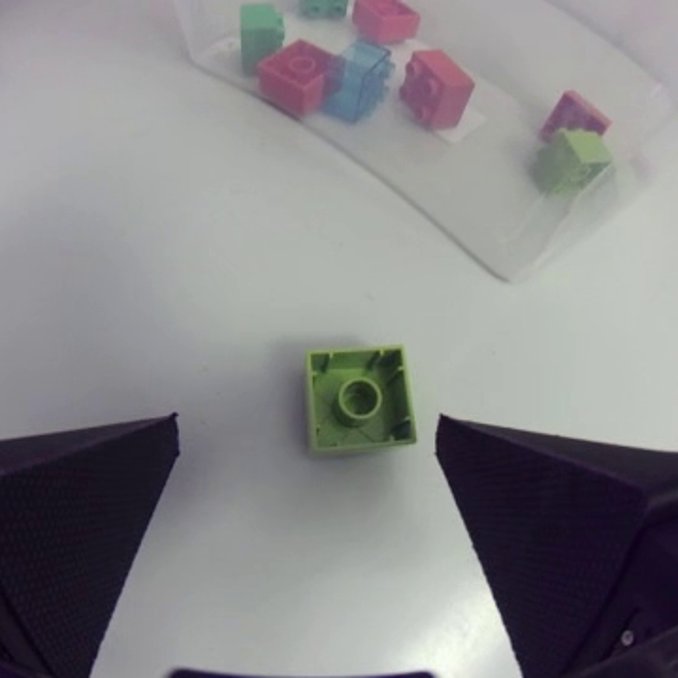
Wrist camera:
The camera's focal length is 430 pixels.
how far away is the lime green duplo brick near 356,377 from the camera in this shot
128 mm.
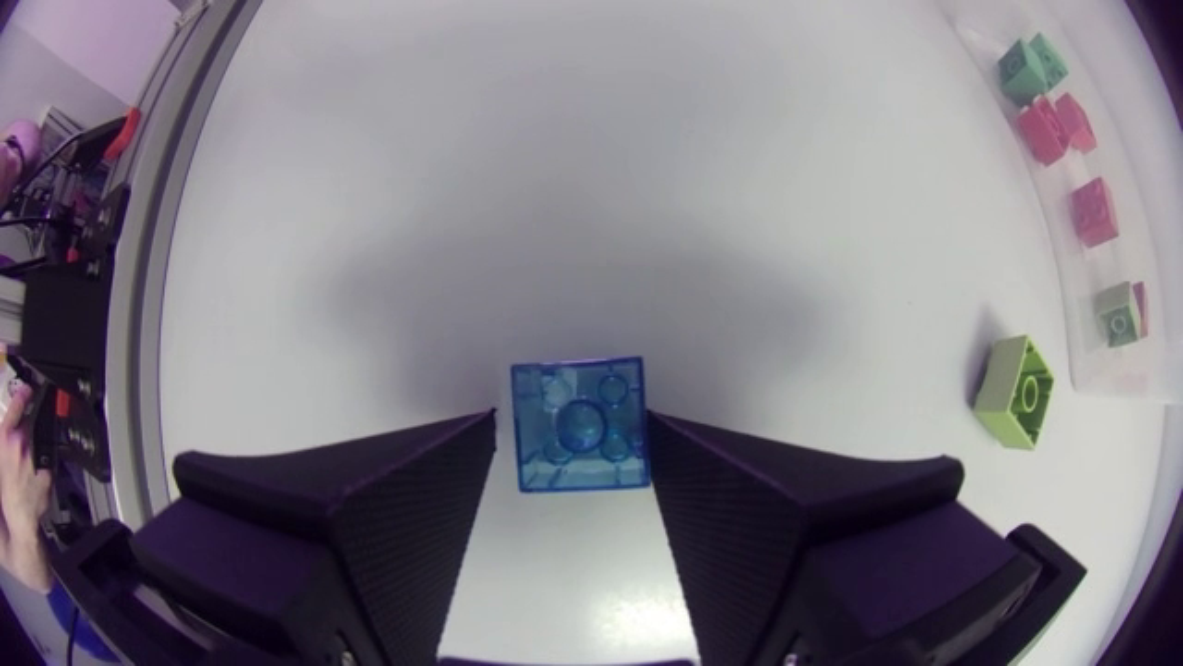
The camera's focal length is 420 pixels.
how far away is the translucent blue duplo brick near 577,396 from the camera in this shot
105 mm.
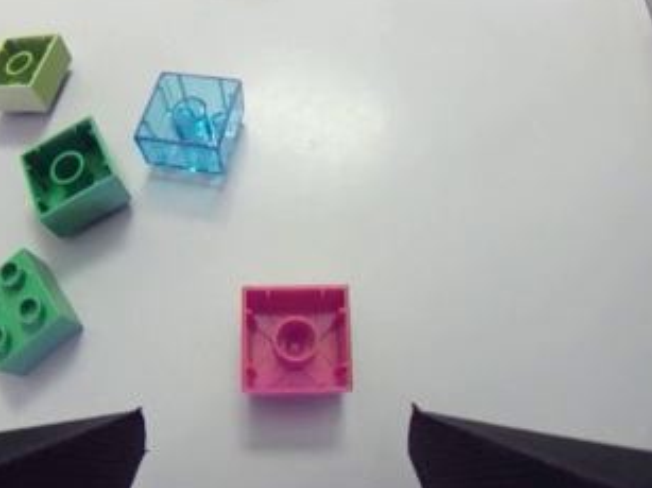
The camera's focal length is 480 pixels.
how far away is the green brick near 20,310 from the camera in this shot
144 mm.
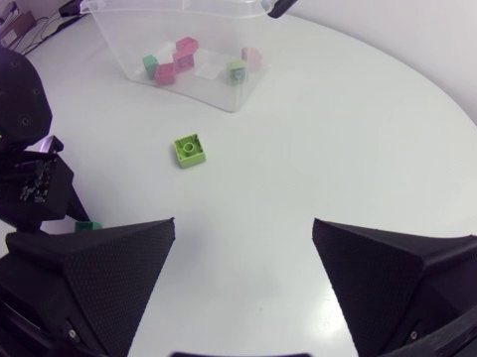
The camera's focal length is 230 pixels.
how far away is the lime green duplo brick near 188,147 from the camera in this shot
271 mm.
